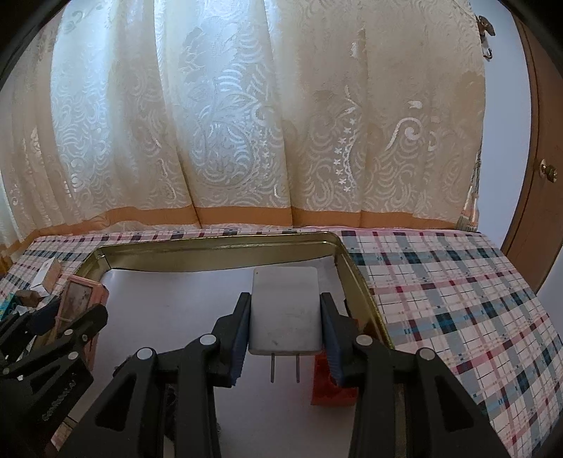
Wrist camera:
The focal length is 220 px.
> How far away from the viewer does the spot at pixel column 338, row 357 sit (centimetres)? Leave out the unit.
7.0
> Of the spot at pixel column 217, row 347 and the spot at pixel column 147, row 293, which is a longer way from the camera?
spot at pixel column 147, row 293
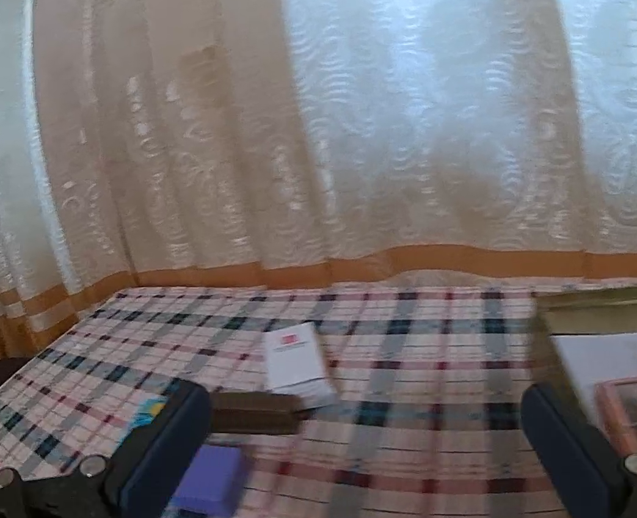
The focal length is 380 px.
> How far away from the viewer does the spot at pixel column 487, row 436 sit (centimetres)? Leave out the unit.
18.9
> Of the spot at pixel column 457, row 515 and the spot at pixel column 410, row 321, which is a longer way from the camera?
spot at pixel column 410, row 321
